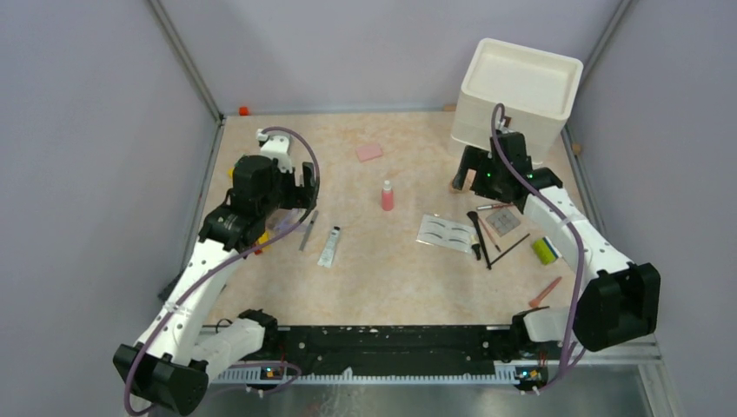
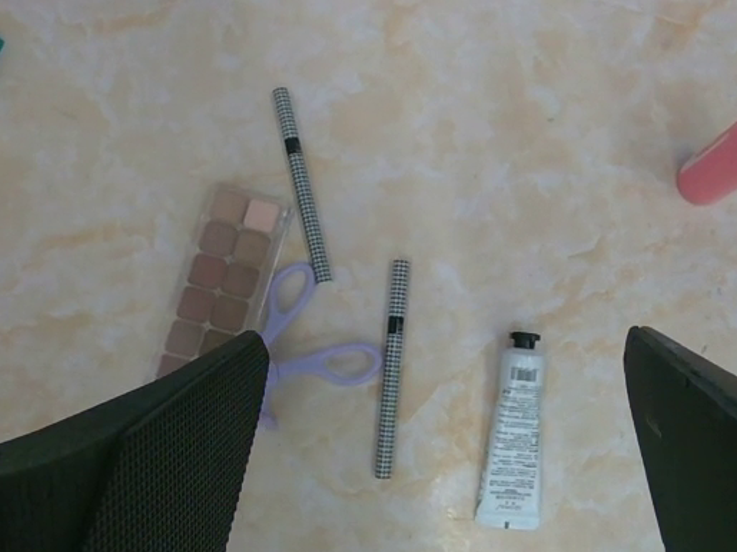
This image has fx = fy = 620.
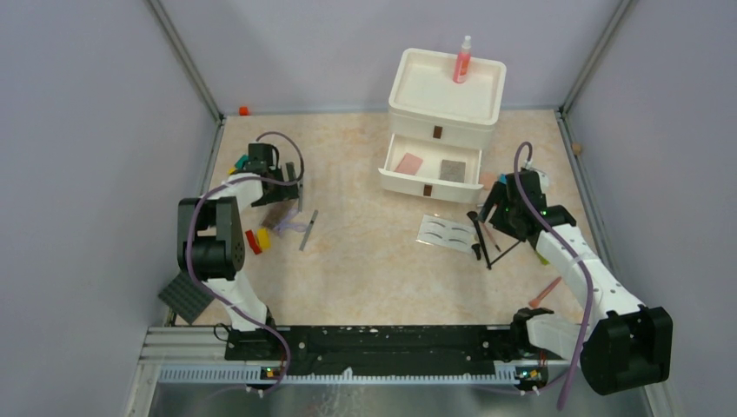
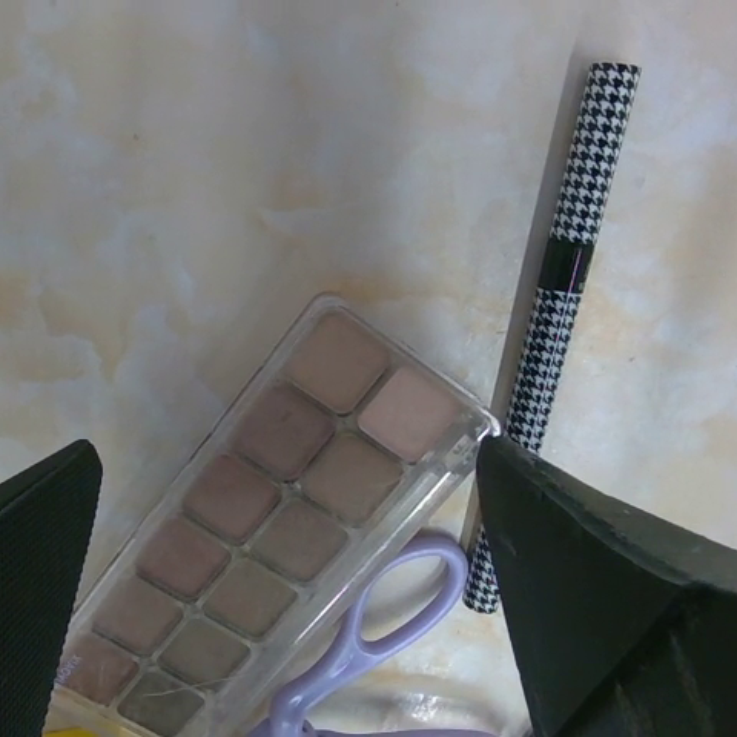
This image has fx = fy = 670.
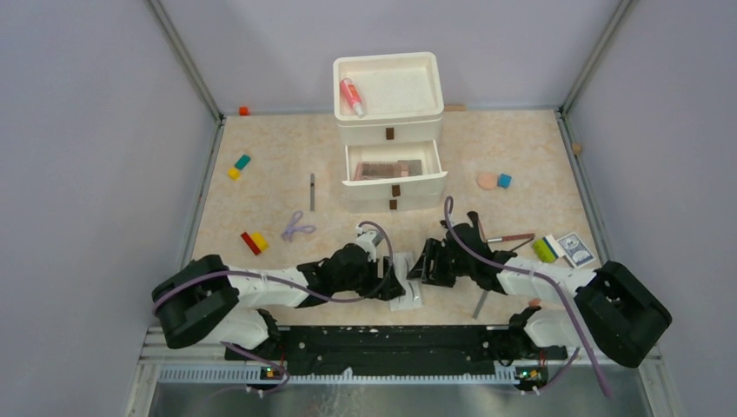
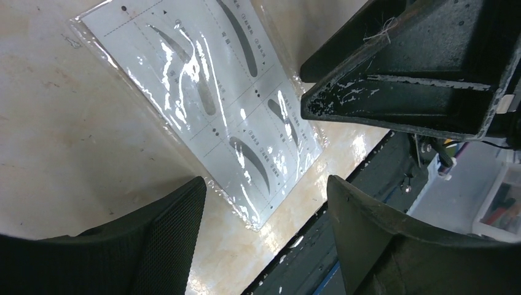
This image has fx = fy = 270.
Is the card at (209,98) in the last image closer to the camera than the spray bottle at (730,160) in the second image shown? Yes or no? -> yes
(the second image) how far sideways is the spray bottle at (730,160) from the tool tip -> right: 160 mm
